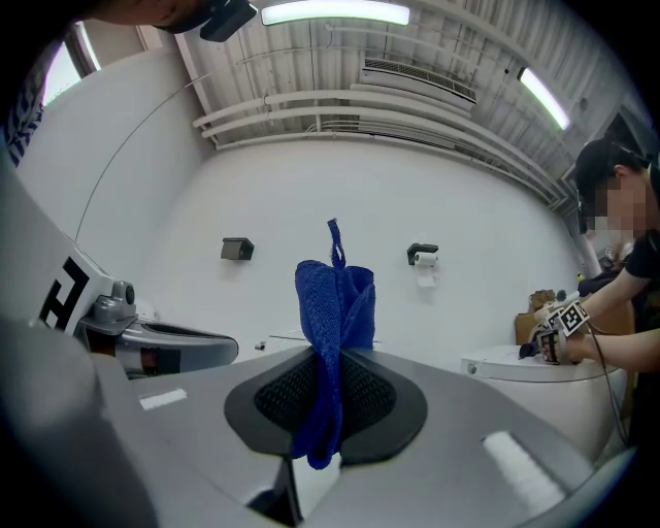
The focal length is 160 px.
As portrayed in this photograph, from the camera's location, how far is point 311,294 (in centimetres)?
10.7

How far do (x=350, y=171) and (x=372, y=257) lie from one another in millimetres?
839

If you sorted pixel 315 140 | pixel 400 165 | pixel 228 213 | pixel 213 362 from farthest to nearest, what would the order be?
1. pixel 315 140
2. pixel 400 165
3. pixel 228 213
4. pixel 213 362

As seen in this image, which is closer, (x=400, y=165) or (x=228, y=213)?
(x=228, y=213)

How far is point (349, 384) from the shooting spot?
0.279 ft

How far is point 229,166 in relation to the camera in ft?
4.313

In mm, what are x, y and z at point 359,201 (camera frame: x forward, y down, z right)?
(1091, -494, 208)

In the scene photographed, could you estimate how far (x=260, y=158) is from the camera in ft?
4.393

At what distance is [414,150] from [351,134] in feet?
2.484

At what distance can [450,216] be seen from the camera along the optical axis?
3.505 ft

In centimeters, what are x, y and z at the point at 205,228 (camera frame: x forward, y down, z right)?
(101.1, -31.3, -98.6)

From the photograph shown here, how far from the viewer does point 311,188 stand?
1.142m

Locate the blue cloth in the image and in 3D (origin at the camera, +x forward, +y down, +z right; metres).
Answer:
(335, 294), at (0.109, 0.019, 0.003)

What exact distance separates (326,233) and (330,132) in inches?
53.32

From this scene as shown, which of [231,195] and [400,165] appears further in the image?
[400,165]

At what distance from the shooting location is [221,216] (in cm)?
105.4

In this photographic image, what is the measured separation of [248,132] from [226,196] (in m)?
1.313

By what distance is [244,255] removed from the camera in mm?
873
